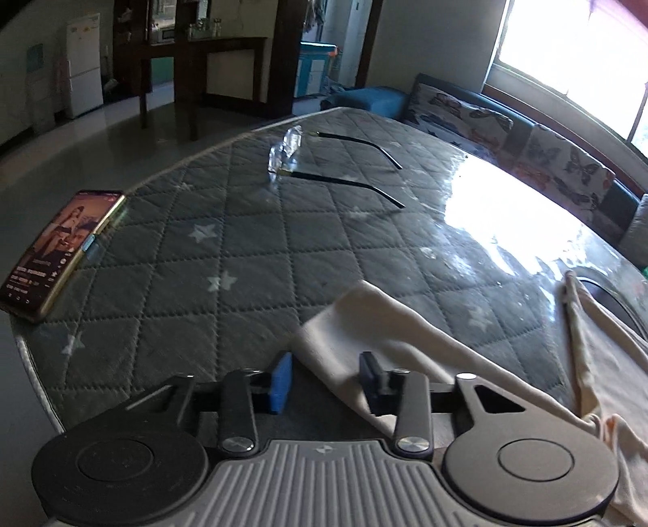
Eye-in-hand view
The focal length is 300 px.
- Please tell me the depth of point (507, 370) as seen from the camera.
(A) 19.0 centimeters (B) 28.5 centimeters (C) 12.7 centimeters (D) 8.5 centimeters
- A
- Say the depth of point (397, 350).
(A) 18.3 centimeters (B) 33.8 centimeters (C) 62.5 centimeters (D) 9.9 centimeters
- A
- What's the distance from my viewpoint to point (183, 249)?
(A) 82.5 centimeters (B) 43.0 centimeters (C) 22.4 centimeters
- C
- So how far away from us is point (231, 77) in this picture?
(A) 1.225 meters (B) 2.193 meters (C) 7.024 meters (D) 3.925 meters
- B
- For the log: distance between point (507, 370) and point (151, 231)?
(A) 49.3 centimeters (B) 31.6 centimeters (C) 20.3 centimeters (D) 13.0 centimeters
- B
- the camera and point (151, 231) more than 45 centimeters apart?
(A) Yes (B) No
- B
